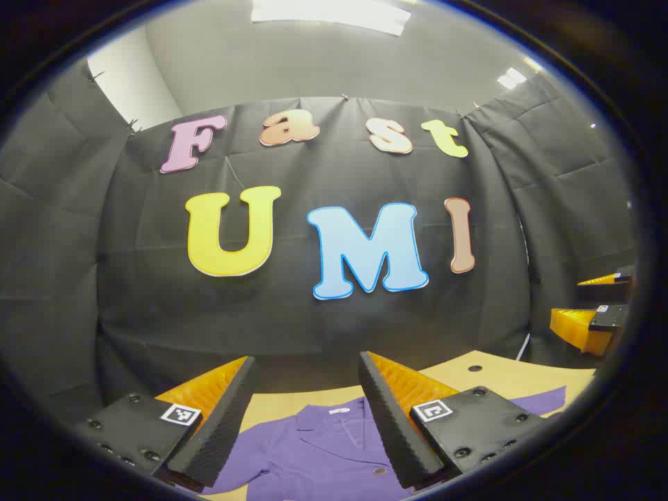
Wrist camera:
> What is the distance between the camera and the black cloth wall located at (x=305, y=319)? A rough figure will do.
Approximately 27 inches
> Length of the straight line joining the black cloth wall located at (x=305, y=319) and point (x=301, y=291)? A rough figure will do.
Approximately 4 inches
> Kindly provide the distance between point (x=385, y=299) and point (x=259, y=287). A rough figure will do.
Approximately 17 inches
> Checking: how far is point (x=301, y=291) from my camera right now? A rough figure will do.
Approximately 28 inches
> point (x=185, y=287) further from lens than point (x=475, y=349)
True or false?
False
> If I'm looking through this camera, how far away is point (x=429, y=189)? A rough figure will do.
Approximately 32 inches
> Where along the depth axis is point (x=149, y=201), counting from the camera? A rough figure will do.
Approximately 27 inches
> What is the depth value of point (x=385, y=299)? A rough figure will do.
Approximately 29 inches
